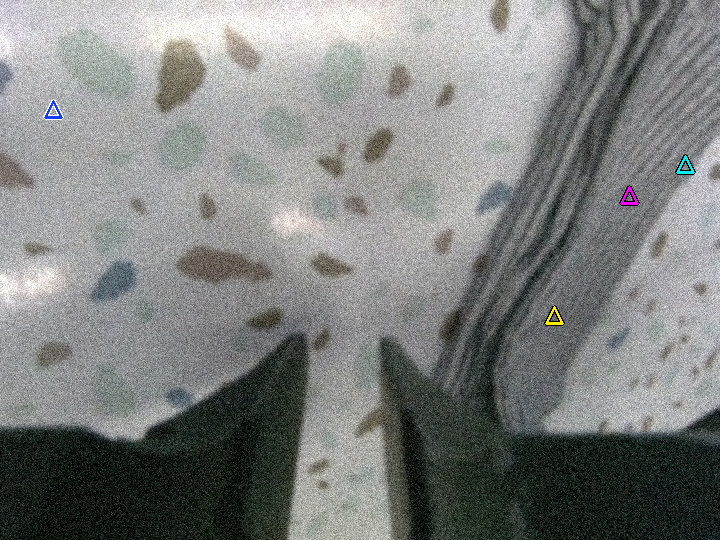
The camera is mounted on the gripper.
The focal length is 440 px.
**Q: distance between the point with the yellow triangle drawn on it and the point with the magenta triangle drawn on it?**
~7.0 cm

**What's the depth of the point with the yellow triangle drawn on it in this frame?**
~21.5 cm

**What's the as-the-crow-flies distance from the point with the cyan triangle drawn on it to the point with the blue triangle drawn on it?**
~25.7 cm

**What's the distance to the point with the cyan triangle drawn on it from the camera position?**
~21.1 cm

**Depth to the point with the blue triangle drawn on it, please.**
~11.5 cm

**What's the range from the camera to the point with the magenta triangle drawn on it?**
~21.5 cm

